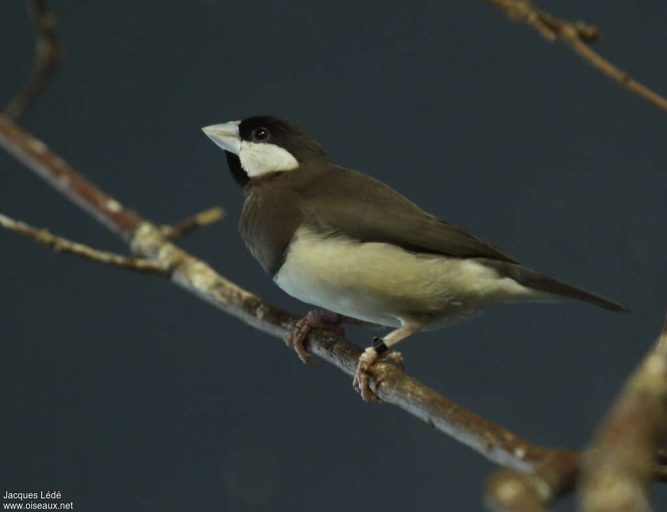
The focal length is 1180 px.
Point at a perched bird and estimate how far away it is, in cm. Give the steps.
Pixel: (362, 245)
Opposite edges: (202, 129), (626, 309)
Span in pixels = √((626 - 202)² + (309 - 129)²) = 461 px
Actual span ≈ 12.8 cm
Depth = focal length × actual span / span in pixels = 1180 × 12.8 / 461 = 32.8 cm
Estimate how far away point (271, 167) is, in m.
0.360
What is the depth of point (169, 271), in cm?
35.8
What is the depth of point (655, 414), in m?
0.175
